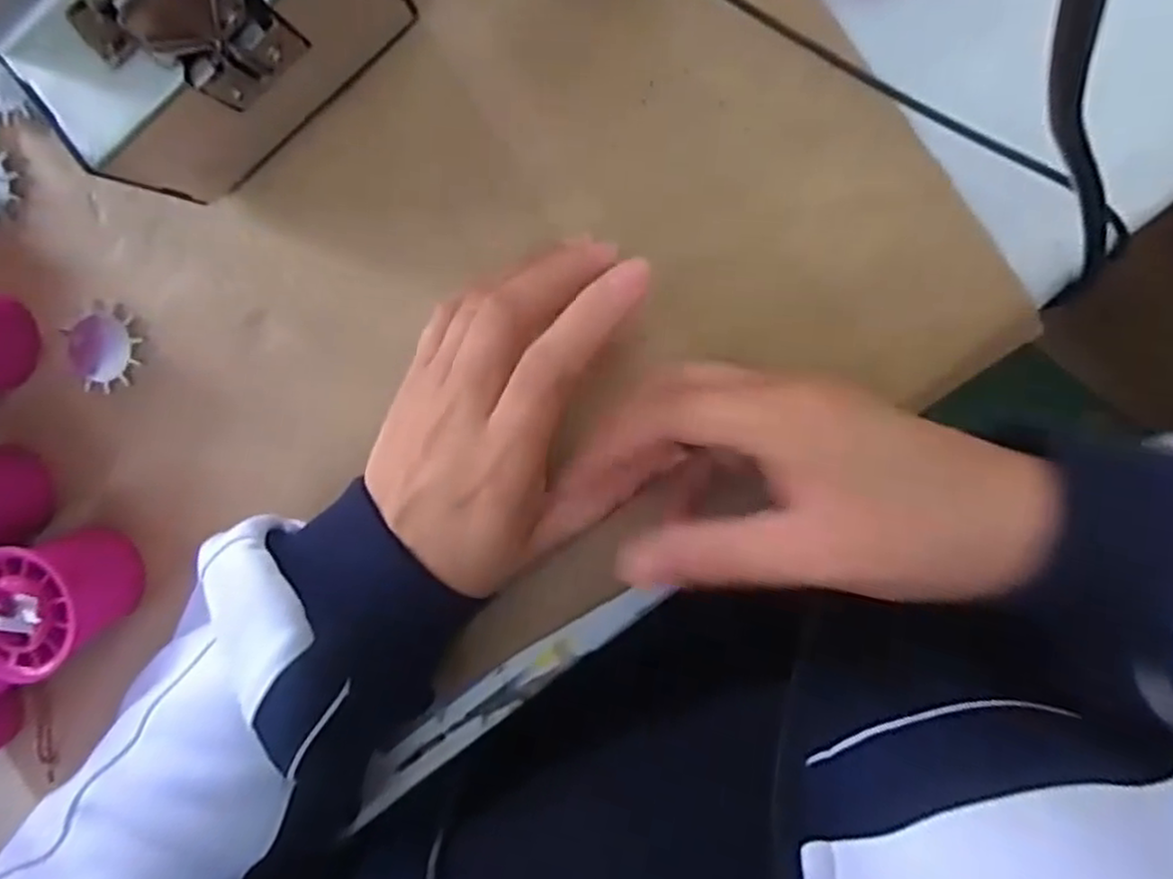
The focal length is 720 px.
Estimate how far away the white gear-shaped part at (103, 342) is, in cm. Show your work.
Edges: (103, 303), (103, 393)
Actual size ≈ 4.2 cm
Size in the image = 393 - 303 = 90 px
Distance from the camera = focal length × actual size / size in the image = 720 × 4.2 / 90 = 33.6 cm
